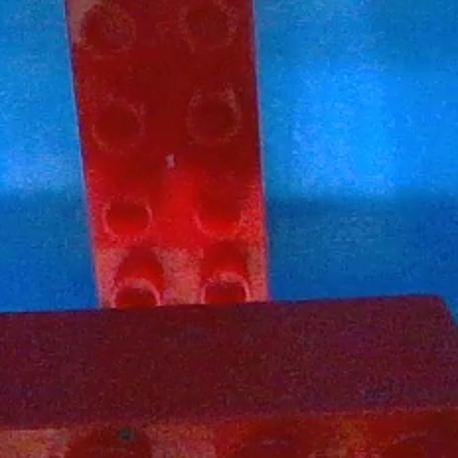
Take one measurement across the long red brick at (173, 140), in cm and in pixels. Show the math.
Real size ≈ 3.0 cm
Endpoints: (82, 147), (259, 134)
Size in pixels = √((259 - 82)² + (147 - 134)²) = 177 px
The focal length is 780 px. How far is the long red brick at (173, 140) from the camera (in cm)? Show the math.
Distance from the camera = focal length · real size / size in pixels = 780 · 3.0 / 177 = 13.2 cm
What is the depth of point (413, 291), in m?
0.162
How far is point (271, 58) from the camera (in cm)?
15.1
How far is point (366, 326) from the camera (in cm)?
8.8
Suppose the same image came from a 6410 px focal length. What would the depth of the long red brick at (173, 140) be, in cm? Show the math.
Distance from the camera = focal length · real size / size in pixels = 6410 · 3.0 / 177 = 108.6 cm
